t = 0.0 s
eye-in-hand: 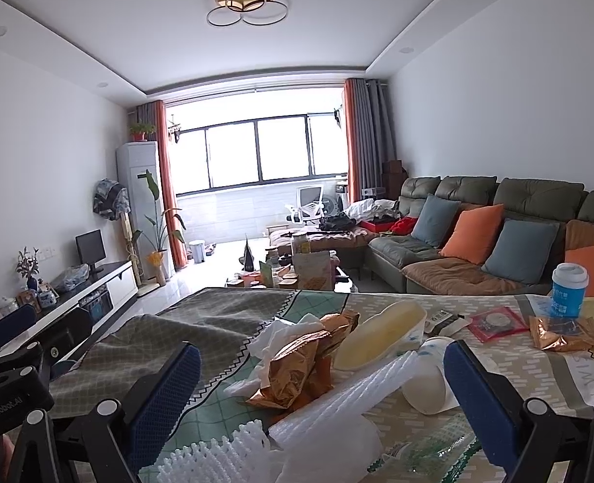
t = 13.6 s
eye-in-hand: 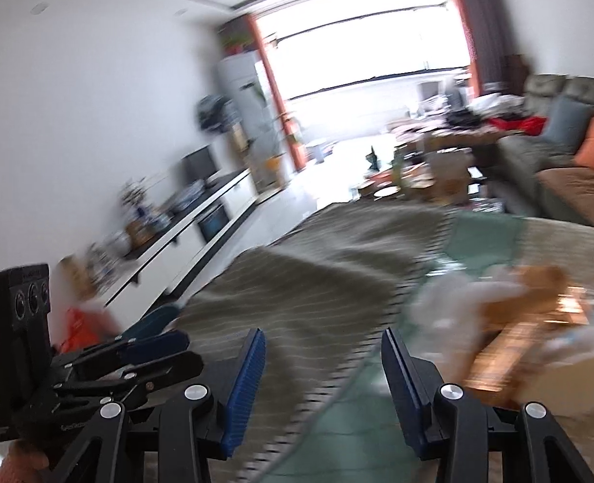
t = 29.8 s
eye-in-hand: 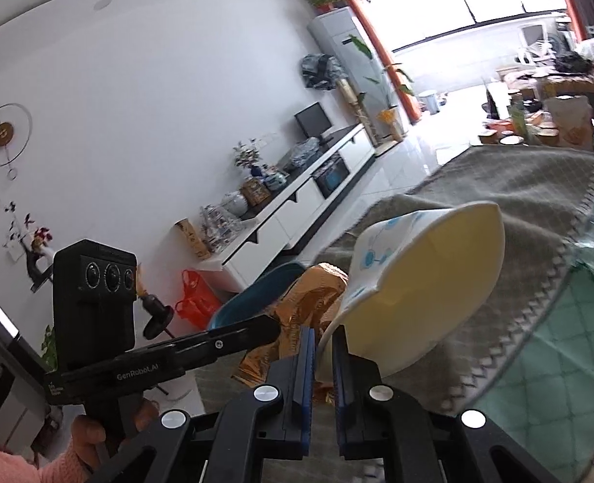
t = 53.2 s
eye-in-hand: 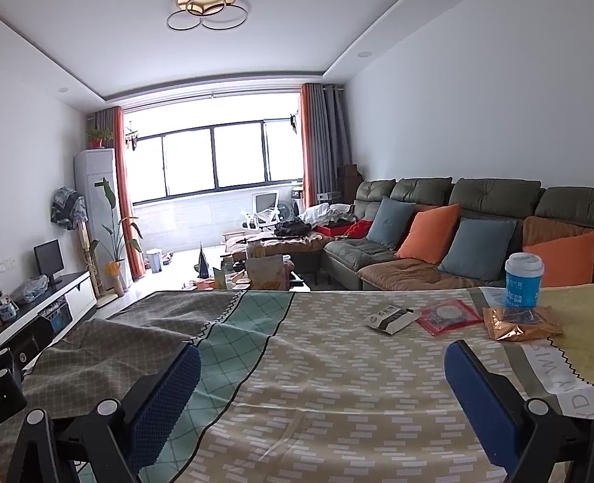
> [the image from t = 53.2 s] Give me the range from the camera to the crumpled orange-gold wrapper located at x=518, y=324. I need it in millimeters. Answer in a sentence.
I'd say 270 mm.
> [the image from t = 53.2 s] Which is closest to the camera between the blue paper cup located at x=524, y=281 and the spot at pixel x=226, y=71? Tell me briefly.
The blue paper cup located at x=524, y=281.
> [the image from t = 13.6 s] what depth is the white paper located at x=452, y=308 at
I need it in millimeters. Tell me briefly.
Close to 178 mm.
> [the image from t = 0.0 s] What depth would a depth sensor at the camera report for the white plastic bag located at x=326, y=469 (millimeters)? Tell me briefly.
Looks like 146 mm.
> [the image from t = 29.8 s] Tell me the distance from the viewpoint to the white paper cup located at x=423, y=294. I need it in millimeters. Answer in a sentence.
The depth is 124 mm.
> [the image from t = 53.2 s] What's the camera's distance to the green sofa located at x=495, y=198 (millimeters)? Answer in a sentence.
The depth is 1441 mm.
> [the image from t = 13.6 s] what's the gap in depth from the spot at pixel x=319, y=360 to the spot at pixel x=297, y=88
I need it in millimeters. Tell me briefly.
4323 mm farther.
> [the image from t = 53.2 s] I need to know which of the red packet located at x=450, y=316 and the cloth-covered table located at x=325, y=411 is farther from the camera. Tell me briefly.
The red packet, I'd say.
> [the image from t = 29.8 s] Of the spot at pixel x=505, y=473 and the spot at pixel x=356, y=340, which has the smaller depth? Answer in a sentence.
It looks like the spot at pixel x=505, y=473 is nearer.
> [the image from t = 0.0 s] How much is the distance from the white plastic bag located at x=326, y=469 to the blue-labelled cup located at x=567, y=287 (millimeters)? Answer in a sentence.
I'd say 368 mm.
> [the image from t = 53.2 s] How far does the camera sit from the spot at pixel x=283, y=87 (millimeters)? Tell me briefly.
Depth: 3729 mm.
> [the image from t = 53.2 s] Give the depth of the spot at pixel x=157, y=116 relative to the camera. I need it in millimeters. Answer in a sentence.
It's 3938 mm away.
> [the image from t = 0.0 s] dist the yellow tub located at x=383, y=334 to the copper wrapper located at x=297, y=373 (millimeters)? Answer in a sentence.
It comes to 80 mm.
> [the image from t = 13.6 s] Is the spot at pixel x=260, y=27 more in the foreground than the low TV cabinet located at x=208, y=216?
no
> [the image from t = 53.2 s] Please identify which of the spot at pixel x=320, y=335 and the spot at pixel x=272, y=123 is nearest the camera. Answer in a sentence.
Pretty sure it's the spot at pixel x=320, y=335.
